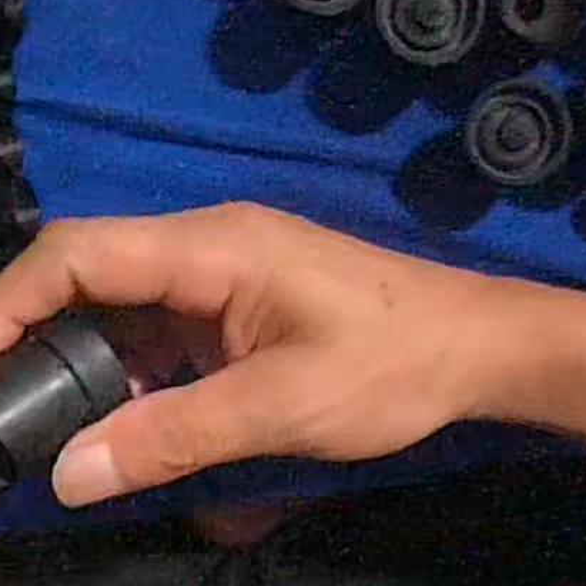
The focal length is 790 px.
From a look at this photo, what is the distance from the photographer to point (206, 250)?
0.651 feet

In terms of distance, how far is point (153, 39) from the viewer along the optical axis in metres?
0.303

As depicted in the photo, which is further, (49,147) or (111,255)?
(49,147)

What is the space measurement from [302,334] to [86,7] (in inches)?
6.84

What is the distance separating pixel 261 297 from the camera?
199mm

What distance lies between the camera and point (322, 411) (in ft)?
0.667

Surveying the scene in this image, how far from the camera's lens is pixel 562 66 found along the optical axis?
26.7cm

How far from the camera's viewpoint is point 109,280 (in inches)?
7.81

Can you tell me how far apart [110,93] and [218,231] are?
0.134m

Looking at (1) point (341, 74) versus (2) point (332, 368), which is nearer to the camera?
(2) point (332, 368)

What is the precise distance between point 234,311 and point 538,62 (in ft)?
0.489

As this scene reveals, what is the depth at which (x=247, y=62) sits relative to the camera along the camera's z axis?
0.999 ft

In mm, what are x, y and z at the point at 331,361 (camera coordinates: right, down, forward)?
(10, 18, 203)

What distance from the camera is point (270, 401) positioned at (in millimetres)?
200

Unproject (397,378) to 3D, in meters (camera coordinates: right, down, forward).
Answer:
(0.028, 0.023, 0.211)

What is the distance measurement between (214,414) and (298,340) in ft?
0.092

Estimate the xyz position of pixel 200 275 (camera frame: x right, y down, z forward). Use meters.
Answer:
(-0.023, -0.004, 0.199)

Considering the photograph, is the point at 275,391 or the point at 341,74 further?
the point at 341,74

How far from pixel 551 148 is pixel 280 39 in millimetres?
111

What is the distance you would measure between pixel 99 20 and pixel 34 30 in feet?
0.079

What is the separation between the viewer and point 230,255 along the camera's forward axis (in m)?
0.198
